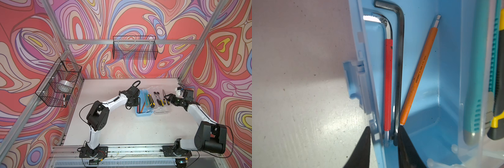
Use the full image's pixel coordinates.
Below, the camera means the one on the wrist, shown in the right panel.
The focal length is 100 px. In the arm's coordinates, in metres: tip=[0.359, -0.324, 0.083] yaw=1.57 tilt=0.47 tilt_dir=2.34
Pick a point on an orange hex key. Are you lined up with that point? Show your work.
Orange hex key: pixel (420, 72)
Going straight down, the gripper lands at: (382, 133)
Offset right in the picture: about 0.090 m
Offset up in the picture: about 0.041 m
Picture right, in the arm's axes = (cos(yaw), sin(yaw)) = (cos(1.57), sin(1.57)) = (0.001, 1.000)
Picture up, in the arm's axes = (-sin(yaw), cos(yaw)) = (-1.000, 0.001)
Move = offset right * picture right + offset up * picture up = 0.090 * (0.001, 1.000) + 0.041 * (-1.000, 0.001) = (-0.041, 0.090) m
New position = tip + move = (0.359, -0.324) + (-0.041, 0.090) = (0.318, -0.234) m
Length of the move = sqrt((-0.041)^2 + 0.090^2) = 0.099 m
Lined up (within 0.02 m)? 0.099 >= 0.02, so no
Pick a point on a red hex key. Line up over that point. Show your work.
Red hex key: pixel (387, 82)
Going straight down, the gripper lands at: (382, 133)
Offset right in the picture: about 0.030 m
Offset up in the picture: about 0.031 m
Picture right, in the arm's axes = (cos(yaw), sin(yaw)) = (cos(1.57), sin(1.57)) = (0.001, 1.000)
Picture up, in the arm's axes = (-sin(yaw), cos(yaw)) = (-1.000, 0.001)
Move = offset right * picture right + offset up * picture up = 0.030 * (0.001, 1.000) + 0.031 * (-1.000, 0.001) = (-0.031, 0.030) m
New position = tip + move = (0.359, -0.324) + (-0.031, 0.030) = (0.328, -0.294) m
Length of the move = sqrt((-0.031)^2 + 0.030^2) = 0.043 m
Already lined up (within 0.02 m)? 0.043 >= 0.02, so no
